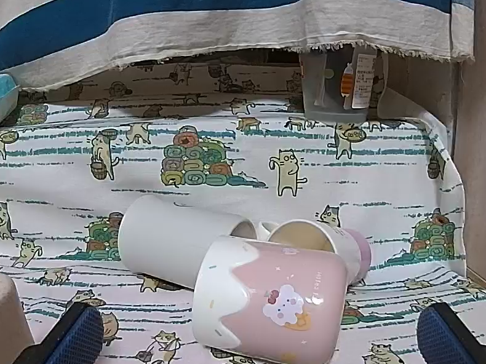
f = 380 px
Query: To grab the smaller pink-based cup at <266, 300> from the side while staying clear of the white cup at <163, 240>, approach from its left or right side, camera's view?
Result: Right.
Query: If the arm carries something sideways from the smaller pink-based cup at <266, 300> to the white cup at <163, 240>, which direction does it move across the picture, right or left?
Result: Left.
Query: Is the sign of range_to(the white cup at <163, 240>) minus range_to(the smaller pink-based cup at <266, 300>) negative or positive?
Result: Positive.
